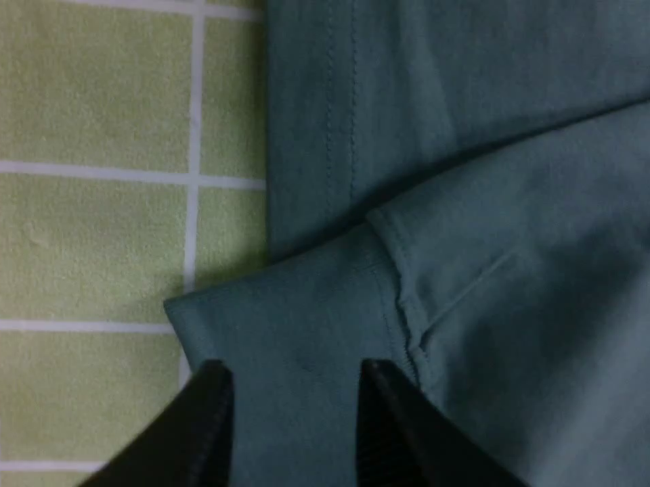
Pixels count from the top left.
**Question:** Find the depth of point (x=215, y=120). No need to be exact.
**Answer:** 15 cm

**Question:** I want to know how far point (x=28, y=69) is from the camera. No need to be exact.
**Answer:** 14 cm

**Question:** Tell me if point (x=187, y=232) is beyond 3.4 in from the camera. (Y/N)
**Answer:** Y

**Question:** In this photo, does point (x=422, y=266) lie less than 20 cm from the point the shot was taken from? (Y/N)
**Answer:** Y

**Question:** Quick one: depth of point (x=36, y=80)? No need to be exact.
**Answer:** 14 cm

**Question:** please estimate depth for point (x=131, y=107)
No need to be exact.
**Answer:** 14 cm

